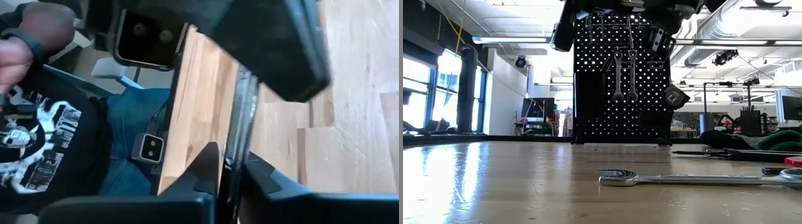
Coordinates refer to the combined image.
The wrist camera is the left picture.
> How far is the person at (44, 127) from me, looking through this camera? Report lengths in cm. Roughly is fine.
58 cm.
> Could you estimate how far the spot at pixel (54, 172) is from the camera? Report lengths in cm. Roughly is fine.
60 cm.
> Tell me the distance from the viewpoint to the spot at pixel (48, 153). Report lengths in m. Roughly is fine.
0.59 m.
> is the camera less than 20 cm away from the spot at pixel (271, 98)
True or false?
False.
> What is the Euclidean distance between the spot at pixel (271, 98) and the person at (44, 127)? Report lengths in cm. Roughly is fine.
60 cm.
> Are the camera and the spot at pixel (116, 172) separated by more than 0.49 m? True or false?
True.
